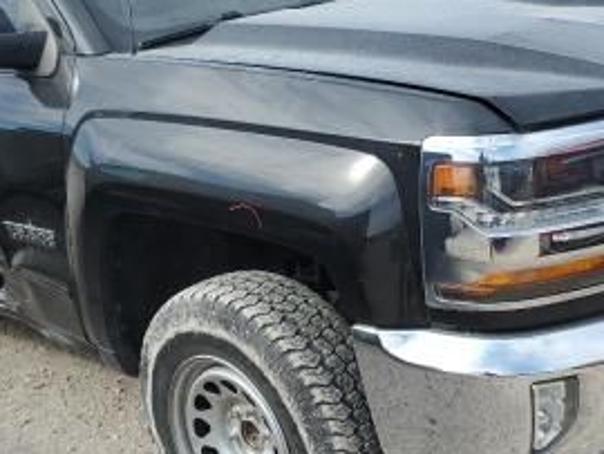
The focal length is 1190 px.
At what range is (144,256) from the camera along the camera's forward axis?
3.44 metres

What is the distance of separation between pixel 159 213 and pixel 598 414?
1.22 meters

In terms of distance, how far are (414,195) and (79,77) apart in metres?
1.22

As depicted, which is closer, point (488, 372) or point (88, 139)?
point (488, 372)

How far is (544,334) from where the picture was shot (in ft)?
8.63

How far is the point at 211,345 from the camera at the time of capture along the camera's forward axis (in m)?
3.10

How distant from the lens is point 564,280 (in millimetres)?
2627

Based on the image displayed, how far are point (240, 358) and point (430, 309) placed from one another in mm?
597

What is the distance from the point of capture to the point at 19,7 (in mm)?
3630

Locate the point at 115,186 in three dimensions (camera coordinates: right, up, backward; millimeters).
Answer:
(-511, 110, -3220)

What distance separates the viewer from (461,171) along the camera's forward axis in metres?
2.56

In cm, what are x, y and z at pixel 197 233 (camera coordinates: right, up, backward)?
(-30, -2, -336)

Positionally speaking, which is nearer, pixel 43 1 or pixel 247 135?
pixel 247 135

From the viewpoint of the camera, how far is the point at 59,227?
138 inches

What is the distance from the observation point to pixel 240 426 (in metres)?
3.25

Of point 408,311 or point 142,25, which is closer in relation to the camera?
point 408,311

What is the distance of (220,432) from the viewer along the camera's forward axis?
3296mm

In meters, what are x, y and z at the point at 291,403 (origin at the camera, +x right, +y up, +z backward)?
(-0.03, -0.43, -2.91)

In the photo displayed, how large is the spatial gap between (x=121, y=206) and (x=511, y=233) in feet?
3.81

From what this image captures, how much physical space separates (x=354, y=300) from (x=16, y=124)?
1348mm

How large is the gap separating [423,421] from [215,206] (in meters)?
0.75
